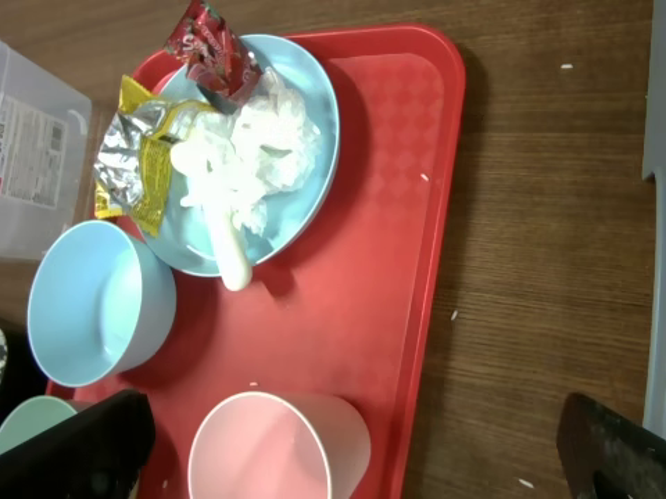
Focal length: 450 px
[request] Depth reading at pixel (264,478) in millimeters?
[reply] The range from the camera to pixel (264,478) is 257 millimeters.
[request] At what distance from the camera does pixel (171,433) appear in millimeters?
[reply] The camera's distance to pixel (171,433) comes out to 330 millimeters.
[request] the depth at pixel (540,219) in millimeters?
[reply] Pixel (540,219) is at a depth of 253 millimeters.
